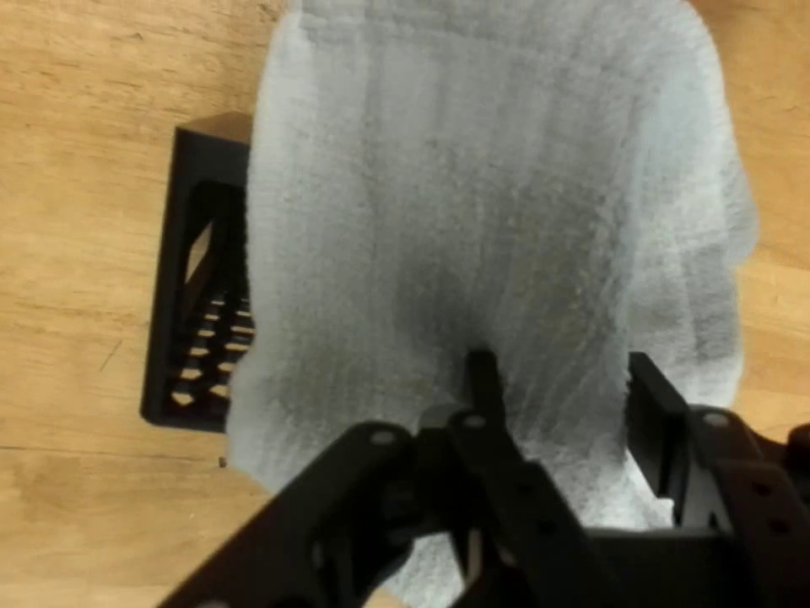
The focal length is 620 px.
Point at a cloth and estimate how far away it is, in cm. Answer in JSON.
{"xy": [445, 194], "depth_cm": 13.7}
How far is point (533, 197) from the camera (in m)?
0.136
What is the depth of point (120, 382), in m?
0.293
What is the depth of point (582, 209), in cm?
13.5
